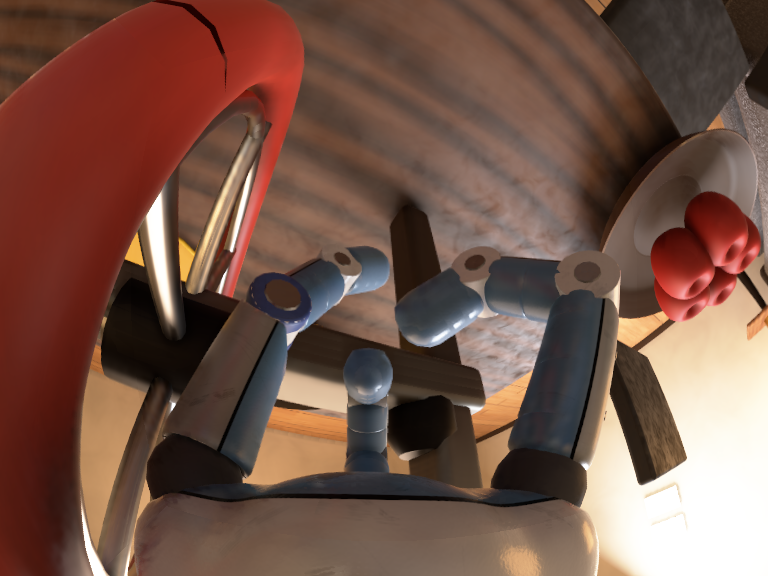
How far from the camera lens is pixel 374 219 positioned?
1.214 ft

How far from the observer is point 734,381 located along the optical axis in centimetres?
124.3

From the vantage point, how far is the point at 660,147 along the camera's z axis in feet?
0.926

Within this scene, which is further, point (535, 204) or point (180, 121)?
point (535, 204)

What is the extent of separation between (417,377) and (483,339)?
0.408m

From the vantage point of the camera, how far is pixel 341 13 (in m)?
0.205

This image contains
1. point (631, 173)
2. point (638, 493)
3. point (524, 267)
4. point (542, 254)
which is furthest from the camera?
point (638, 493)

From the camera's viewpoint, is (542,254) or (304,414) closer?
(542,254)

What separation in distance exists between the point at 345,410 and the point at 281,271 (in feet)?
0.904

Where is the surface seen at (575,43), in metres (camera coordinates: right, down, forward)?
(0.188, -0.241, 0.213)

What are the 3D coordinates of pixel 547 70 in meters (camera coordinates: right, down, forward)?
(0.161, -0.214, 0.238)

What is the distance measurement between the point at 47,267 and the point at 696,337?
2985 mm

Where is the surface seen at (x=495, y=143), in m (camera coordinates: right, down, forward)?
(0.117, -0.152, 0.302)

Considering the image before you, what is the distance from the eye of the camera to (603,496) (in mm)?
1871

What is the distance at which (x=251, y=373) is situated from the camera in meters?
0.061

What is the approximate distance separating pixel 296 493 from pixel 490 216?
384 millimetres

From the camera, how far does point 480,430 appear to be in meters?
3.264

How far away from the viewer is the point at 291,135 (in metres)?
0.289

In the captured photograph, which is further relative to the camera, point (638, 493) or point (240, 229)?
point (638, 493)

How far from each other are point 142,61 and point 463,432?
0.214 m

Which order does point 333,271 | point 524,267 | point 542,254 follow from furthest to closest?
point 542,254 > point 333,271 > point 524,267

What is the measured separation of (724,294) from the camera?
0.291 metres

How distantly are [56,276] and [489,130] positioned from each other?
0.345 m
